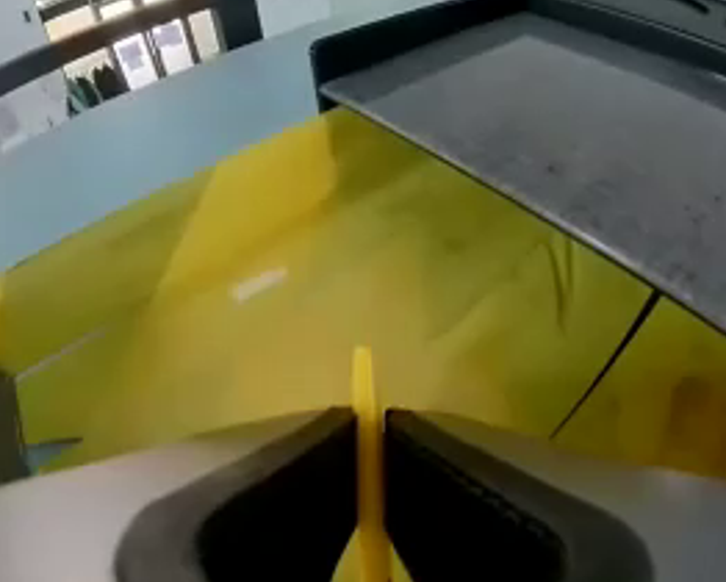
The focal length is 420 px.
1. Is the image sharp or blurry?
Somewhat blurry
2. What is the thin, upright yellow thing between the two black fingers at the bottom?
It is a narrow yellow strip or stick-like object that seems to be held by the gripper.
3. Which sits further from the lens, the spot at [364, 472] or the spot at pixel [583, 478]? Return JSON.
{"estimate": "spot at [364, 472]"}
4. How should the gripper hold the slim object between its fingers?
Gently but firmly, without bending it
